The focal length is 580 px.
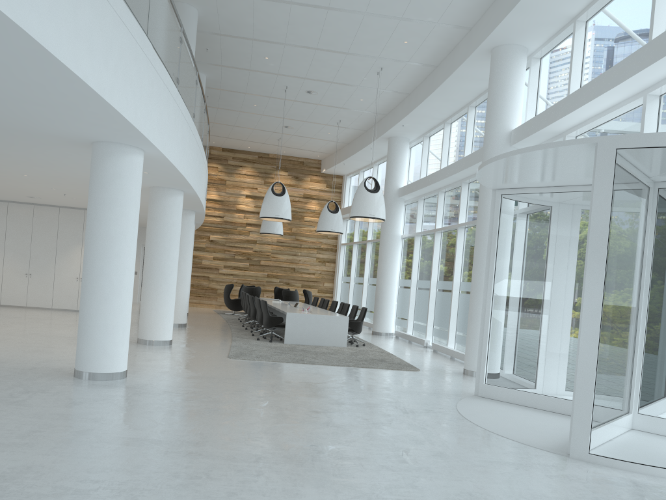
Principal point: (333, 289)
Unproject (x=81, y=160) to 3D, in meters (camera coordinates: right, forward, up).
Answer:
(-3.93, 9.03, 2.03)

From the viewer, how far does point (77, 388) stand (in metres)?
6.93

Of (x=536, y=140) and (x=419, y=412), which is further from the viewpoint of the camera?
(x=536, y=140)

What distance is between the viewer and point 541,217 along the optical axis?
8.20 m

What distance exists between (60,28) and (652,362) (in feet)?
19.2

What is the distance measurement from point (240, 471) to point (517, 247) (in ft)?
18.3

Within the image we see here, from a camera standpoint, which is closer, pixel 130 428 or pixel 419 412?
pixel 130 428

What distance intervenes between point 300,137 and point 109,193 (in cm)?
1437

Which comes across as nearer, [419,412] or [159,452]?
[159,452]

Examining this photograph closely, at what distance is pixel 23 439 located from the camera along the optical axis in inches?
192

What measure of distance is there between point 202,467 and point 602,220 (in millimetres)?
4340

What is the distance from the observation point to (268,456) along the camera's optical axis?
4.97 meters

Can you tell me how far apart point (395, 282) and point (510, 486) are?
1337 centimetres

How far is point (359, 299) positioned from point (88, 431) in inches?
694

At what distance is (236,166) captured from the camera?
79.1 feet

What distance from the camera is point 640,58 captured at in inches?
266

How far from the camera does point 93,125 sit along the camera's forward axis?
6627mm

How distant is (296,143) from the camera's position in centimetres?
2213

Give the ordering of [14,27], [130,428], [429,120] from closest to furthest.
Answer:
[14,27]
[130,428]
[429,120]

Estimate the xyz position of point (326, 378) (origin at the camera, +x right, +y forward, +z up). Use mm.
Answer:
(-98, 9165, -1406)

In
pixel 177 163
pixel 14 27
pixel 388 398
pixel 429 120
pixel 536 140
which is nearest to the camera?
pixel 14 27

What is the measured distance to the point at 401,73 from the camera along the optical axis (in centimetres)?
1396

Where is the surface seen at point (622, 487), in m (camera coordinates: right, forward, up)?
(2.46, 4.91, -1.68)
